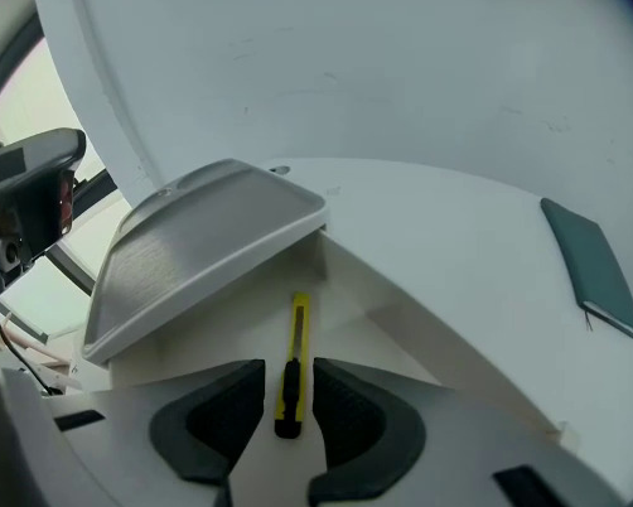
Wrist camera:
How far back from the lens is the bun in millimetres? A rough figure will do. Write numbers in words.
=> no bun in view
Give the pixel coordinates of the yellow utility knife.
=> (291, 375)
